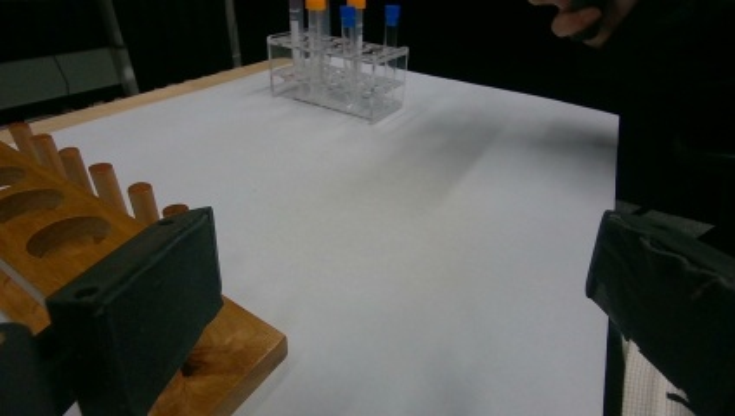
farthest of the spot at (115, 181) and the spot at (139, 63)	the spot at (139, 63)
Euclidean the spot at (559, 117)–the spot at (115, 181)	0.51 m
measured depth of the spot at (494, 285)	0.23 m
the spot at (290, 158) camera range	0.36 m
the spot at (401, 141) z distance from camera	0.40 m
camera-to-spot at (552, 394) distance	0.17 m
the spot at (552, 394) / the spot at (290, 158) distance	0.28 m
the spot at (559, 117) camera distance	0.50 m
